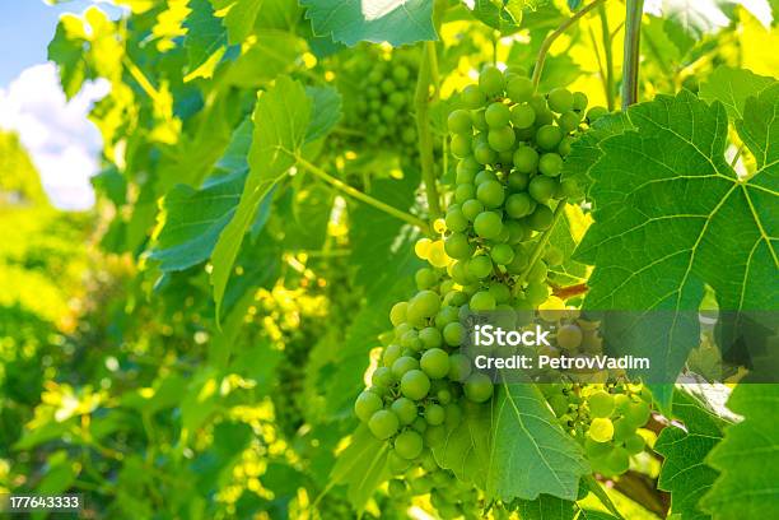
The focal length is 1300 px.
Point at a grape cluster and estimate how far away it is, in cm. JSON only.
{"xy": [602, 421], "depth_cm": 60.4}
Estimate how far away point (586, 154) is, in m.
0.57
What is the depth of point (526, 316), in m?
0.59
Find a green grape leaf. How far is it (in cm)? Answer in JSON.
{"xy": [265, 168], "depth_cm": 73.8}
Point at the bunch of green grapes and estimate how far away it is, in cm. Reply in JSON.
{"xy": [386, 97], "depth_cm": 93.9}
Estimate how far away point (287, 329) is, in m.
1.13
